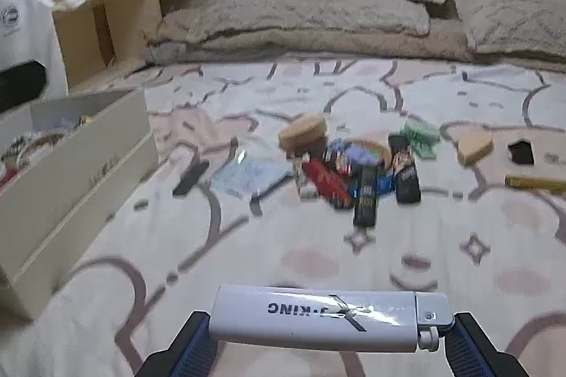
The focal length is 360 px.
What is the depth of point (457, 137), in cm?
46.1
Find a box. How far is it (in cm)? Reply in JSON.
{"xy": [97, 173], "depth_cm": 34.4}
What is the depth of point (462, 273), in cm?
26.5
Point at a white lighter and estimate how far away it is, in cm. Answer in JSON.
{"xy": [330, 318], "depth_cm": 10.7}
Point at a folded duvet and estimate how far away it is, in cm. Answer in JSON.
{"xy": [388, 16], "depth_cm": 82.2}
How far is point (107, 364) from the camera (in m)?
0.211
